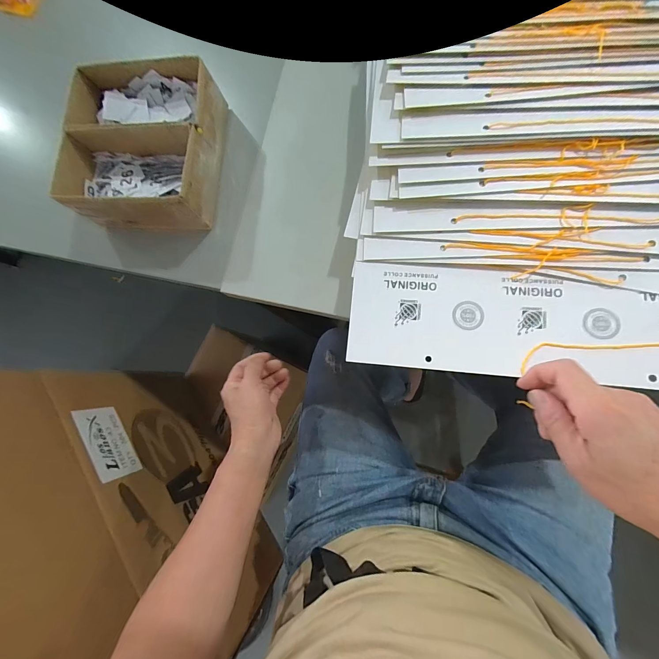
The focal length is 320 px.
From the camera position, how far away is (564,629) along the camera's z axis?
295 millimetres

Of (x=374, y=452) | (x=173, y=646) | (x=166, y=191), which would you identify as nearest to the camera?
(x=173, y=646)

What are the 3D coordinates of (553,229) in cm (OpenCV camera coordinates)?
(20.5, -9.1, 29.5)

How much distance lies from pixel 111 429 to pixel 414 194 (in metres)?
0.547

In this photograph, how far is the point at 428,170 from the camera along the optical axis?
314mm

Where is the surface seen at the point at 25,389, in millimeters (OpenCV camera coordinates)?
(-400, 79, 425)

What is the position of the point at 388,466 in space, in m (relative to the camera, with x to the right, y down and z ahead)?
(0.081, 0.188, 0.445)

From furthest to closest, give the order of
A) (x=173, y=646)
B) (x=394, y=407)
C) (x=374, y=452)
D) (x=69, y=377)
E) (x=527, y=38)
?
(x=394, y=407), (x=69, y=377), (x=374, y=452), (x=527, y=38), (x=173, y=646)

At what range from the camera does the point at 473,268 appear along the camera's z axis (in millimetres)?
311

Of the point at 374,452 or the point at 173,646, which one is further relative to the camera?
the point at 374,452

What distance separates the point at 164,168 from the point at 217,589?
45.5 centimetres

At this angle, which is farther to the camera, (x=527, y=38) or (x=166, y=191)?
(x=166, y=191)

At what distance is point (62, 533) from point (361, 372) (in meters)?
0.422

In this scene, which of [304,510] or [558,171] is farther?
[304,510]

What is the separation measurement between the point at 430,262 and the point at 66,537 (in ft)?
1.613

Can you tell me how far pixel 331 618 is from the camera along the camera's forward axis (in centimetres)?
25.9

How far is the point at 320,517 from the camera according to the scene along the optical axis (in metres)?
0.402

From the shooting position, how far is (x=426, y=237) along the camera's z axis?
317mm

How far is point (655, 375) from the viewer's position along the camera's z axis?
0.267 meters

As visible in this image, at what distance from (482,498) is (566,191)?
0.362 m

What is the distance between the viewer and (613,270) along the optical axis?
0.949 feet

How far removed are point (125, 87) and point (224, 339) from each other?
500mm

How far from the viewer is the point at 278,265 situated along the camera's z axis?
38.9 centimetres
